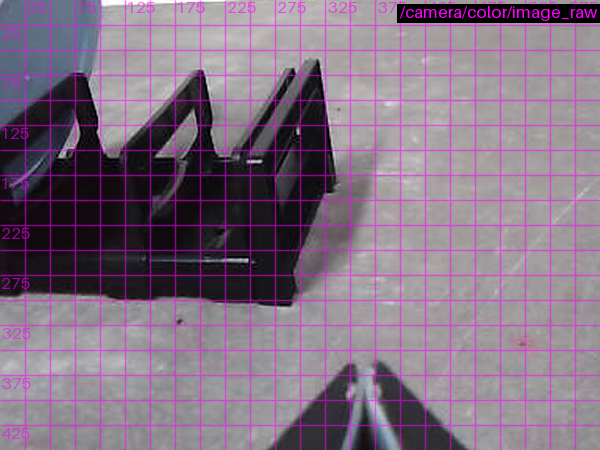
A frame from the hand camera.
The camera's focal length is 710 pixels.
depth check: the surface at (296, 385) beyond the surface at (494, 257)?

no

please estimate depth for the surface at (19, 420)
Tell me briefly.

I'd say 30.3 cm.

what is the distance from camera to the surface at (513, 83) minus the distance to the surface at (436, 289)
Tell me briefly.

Around 18.2 cm, I think.

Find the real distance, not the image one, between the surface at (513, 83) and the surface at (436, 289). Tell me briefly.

Roughly 24.5 cm.

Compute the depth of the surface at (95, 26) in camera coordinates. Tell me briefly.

Its depth is about 42.7 cm.

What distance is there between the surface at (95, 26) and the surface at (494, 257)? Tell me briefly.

My estimate is 26.2 cm.

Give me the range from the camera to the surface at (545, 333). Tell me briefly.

29.7 cm or so.

